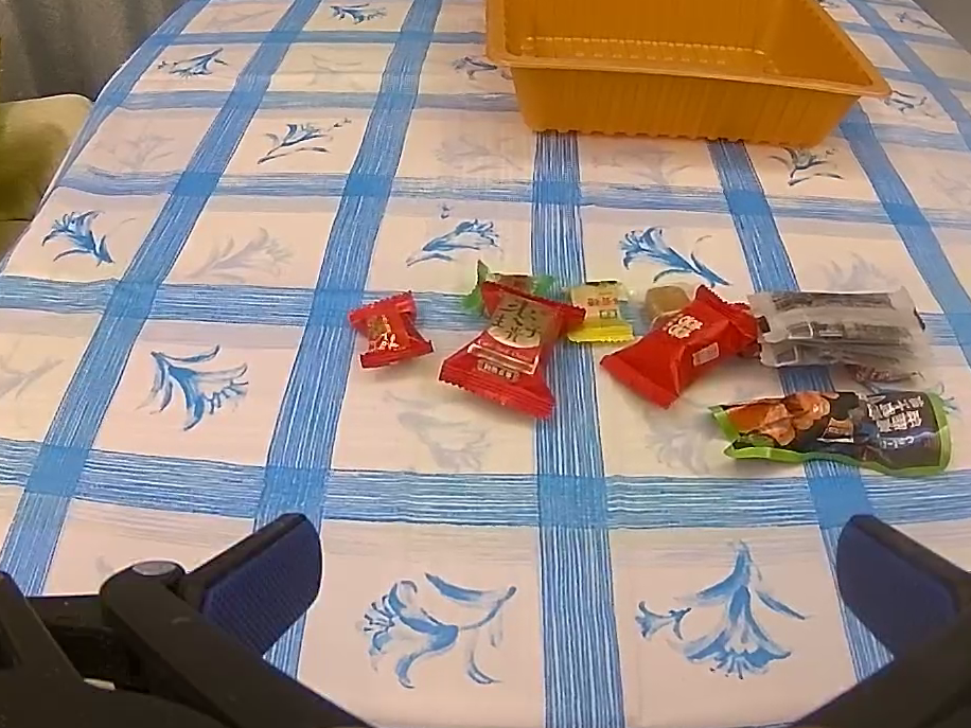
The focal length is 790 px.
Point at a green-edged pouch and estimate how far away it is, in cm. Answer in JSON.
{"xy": [835, 430], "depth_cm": 33.1}
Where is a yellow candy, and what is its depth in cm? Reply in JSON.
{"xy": [599, 308], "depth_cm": 38.4}
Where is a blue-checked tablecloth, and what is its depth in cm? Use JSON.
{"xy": [560, 508], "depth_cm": 31.4}
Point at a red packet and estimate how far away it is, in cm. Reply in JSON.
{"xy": [509, 349], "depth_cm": 33.9}
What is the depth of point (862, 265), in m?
0.450
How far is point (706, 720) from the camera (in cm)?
25.2
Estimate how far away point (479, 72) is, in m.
0.575
